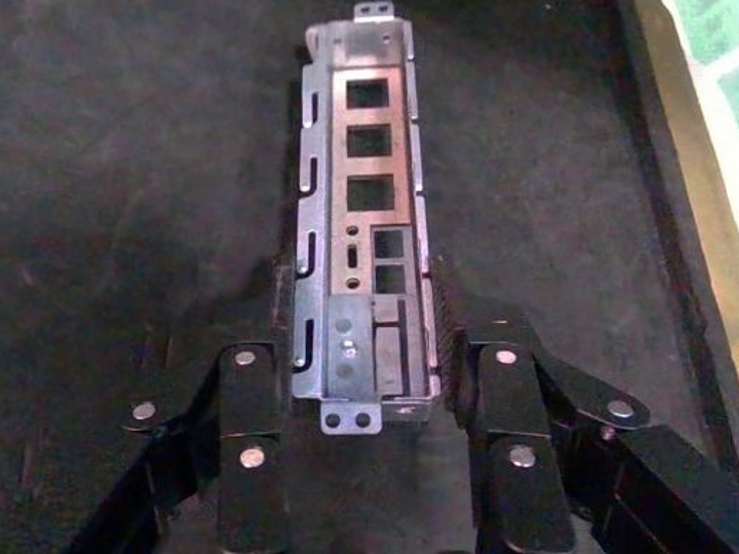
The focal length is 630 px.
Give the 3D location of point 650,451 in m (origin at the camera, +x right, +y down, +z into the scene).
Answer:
(0.044, 0.027, 0.100)

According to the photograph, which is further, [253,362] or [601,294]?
[601,294]

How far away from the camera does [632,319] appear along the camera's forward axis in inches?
11.01

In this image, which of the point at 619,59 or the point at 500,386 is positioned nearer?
the point at 500,386

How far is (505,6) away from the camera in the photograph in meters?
0.30

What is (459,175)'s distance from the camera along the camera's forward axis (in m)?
0.24

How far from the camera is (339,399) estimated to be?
152 millimetres

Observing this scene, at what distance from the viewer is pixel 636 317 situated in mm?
282

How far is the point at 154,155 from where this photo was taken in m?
0.17

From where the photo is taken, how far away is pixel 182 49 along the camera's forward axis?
18.1cm

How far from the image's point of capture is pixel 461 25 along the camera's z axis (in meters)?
0.27

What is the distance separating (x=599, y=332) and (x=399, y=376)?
0.446 feet

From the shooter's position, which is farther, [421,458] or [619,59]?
[619,59]

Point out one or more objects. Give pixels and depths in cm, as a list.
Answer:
- black container (3, 210): 13.8 cm

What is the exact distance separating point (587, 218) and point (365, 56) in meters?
0.13

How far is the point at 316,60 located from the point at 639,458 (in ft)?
0.50

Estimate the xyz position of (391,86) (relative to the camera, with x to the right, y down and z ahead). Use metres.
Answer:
(0.006, -0.060, 0.196)

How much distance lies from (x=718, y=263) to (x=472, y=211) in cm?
17.8
